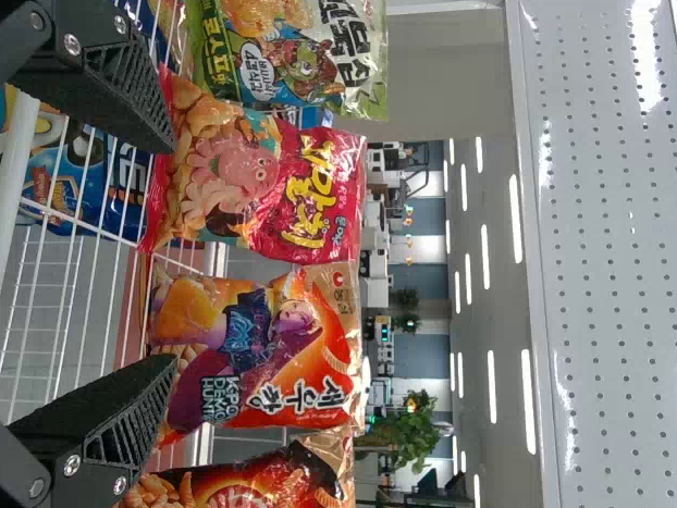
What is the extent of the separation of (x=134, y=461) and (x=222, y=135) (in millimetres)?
316

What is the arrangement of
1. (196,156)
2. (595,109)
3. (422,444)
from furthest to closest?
(422,444) → (595,109) → (196,156)

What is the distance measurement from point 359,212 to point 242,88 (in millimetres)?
177

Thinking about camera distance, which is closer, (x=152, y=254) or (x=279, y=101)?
(x=152, y=254)

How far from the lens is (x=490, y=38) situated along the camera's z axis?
173.7cm

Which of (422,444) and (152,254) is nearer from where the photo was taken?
(152,254)

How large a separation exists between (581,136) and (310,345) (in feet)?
1.19

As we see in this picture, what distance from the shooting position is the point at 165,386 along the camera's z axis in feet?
0.43

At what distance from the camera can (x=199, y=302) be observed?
0.36 metres

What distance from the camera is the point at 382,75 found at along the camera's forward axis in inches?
20.13

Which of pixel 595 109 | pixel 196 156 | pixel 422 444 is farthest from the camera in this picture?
pixel 422 444

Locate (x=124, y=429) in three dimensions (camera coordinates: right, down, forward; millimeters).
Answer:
(-53, 44, 107)

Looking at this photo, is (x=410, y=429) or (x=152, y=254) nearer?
(x=152, y=254)

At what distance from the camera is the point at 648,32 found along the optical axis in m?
0.47

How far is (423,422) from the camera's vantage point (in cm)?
614.4

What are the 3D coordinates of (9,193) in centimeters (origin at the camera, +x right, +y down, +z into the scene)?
(-18.3, -3.4, 23.8)

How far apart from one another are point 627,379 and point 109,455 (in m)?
0.45

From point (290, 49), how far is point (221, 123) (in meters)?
0.13

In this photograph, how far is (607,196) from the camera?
0.44 metres

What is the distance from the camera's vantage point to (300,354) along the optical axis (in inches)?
14.65

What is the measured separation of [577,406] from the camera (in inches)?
15.60

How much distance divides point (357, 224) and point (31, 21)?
35.4cm

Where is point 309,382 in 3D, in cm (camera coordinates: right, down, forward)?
(-2.5, 11.2, 37.3)
